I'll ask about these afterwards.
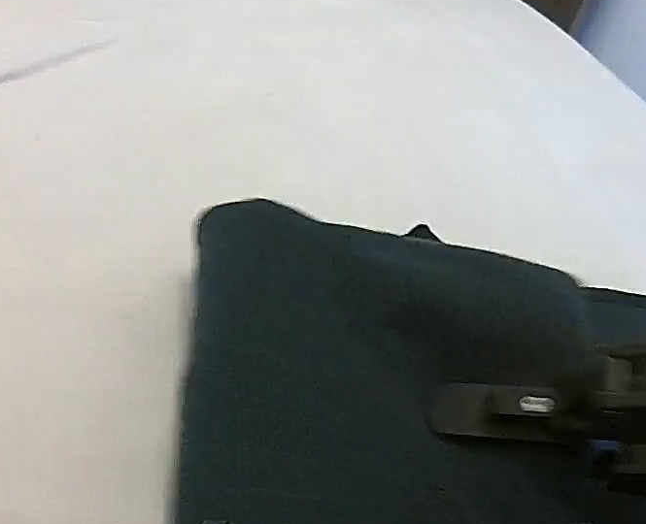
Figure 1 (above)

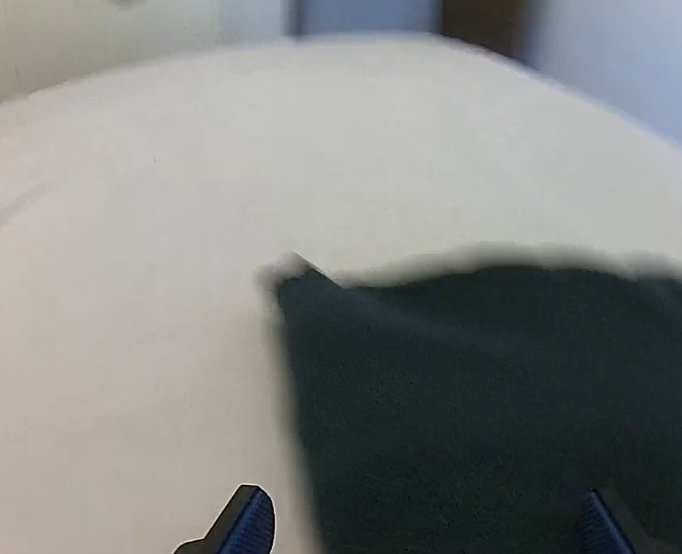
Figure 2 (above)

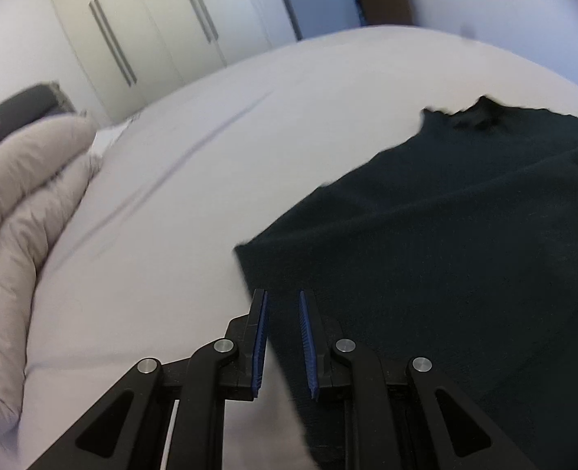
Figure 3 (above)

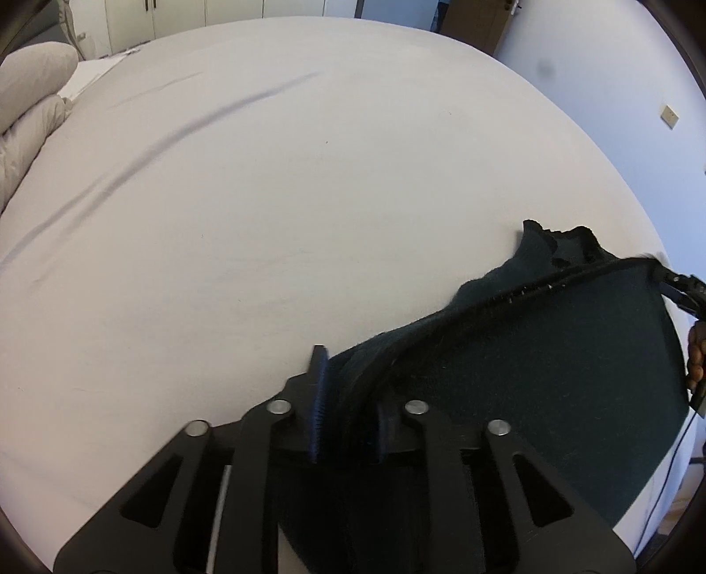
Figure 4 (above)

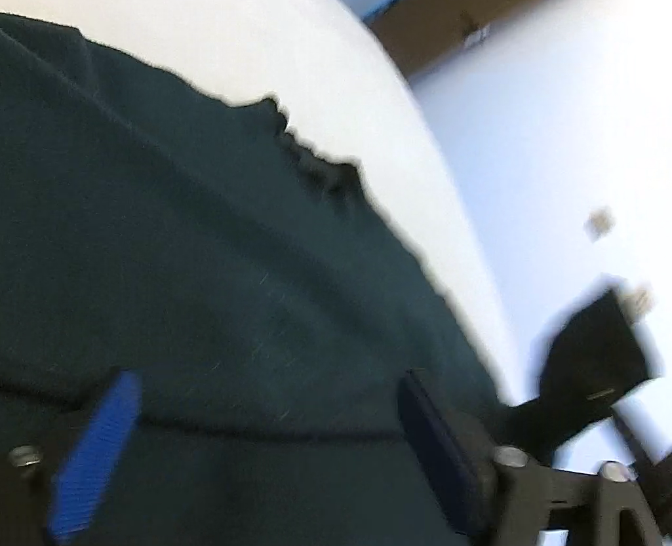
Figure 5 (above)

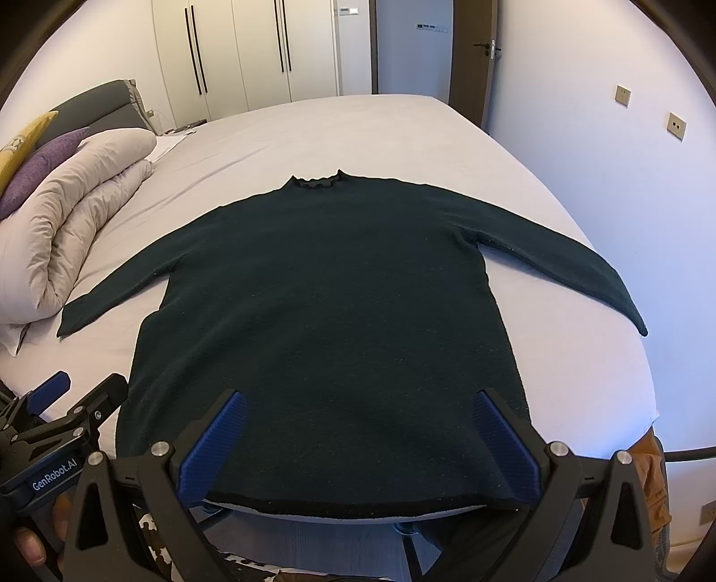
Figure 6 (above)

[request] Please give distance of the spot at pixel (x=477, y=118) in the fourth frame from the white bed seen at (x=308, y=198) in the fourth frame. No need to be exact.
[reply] About 11 inches apart.
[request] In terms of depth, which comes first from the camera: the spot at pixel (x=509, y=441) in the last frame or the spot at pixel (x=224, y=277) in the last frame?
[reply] Looks like the spot at pixel (x=509, y=441) in the last frame.
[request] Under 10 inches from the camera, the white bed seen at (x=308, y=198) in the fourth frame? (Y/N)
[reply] Y.
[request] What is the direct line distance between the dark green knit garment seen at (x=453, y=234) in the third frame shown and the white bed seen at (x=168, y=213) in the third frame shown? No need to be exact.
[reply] Just about 11 inches.
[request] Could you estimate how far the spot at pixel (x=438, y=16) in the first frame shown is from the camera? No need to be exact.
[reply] I'd estimate 34 inches.
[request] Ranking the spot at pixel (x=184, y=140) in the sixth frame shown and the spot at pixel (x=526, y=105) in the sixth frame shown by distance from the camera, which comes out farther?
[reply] The spot at pixel (x=526, y=105) in the sixth frame shown is deeper.
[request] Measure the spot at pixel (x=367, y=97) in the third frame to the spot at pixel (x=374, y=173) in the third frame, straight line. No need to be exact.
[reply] Best guess: 8 inches.
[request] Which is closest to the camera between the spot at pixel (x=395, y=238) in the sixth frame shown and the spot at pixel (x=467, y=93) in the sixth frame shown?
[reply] Pretty sure it's the spot at pixel (x=395, y=238) in the sixth frame shown.
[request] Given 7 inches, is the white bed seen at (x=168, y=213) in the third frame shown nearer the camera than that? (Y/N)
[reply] N.
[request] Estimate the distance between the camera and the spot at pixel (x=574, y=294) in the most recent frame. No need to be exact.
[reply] That's 12 inches.
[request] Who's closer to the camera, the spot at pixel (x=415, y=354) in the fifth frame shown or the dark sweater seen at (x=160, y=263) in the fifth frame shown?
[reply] The dark sweater seen at (x=160, y=263) in the fifth frame shown sits closer.
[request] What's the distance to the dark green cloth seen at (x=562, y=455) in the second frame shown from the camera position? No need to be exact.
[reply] About 5 inches from the camera.
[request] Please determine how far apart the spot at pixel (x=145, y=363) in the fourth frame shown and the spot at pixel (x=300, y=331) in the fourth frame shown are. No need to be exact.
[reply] Roughly 4 inches.
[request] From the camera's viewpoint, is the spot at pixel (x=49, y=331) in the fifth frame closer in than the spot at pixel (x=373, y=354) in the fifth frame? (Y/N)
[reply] Y.
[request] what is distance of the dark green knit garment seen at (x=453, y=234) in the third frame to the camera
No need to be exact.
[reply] 5 inches from the camera.
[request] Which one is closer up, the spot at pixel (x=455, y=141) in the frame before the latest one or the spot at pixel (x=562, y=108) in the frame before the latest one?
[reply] That would be the spot at pixel (x=562, y=108) in the frame before the latest one.
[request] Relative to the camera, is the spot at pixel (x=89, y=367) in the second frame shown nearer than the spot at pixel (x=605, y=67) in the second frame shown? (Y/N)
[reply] Y.
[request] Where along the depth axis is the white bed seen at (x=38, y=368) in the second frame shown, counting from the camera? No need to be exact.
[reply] About 8 inches.
